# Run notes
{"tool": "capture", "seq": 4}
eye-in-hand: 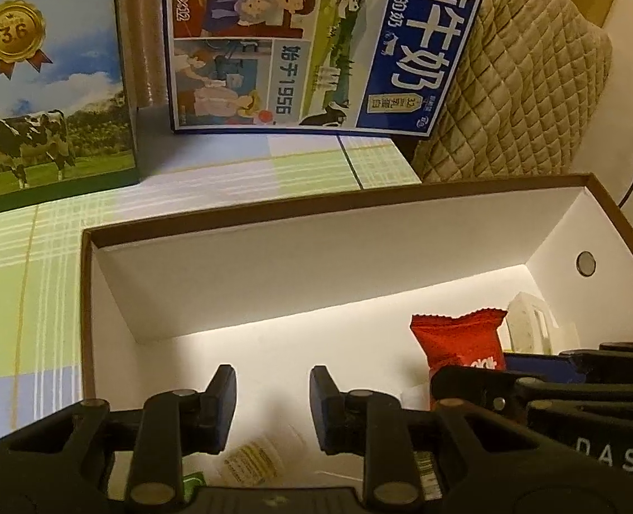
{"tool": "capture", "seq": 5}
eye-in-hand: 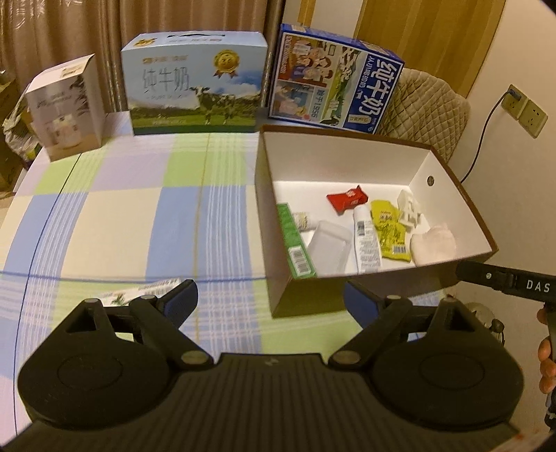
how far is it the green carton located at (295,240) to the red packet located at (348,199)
Approximately 6.2 inches.
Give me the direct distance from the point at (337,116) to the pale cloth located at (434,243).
Approximately 14.6 inches.
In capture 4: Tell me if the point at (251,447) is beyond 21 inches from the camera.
No.
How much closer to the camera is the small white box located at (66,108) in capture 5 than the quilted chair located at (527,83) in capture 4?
5.8 inches.
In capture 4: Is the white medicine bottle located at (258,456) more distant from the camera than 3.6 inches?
Yes.
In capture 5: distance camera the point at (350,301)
Approximately 5.0 inches.
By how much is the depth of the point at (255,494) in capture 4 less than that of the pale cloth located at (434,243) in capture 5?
12.3 inches.
